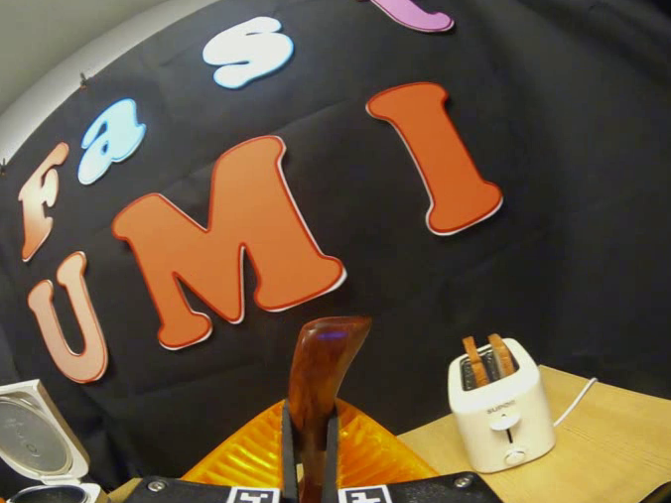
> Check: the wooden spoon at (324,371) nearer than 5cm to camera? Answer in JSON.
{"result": false}
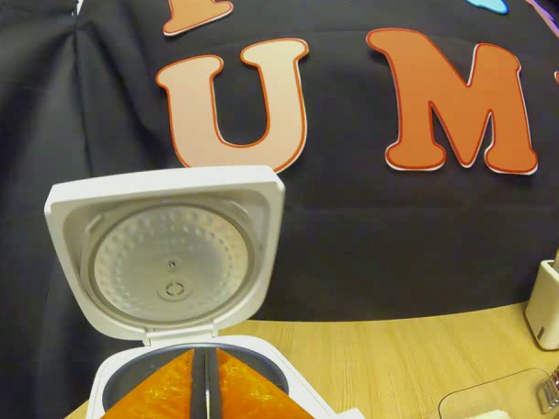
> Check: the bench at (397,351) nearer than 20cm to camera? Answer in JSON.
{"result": false}
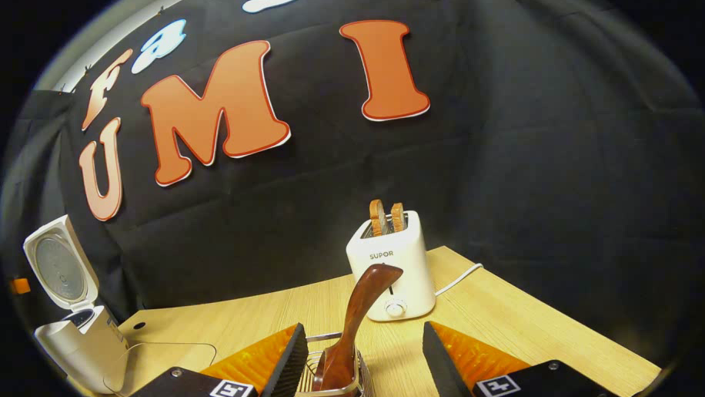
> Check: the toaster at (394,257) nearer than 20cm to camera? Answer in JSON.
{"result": false}
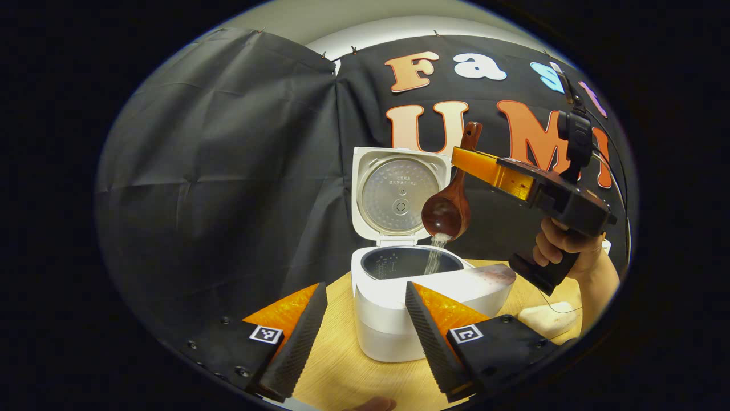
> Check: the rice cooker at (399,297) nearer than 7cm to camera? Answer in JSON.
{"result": false}
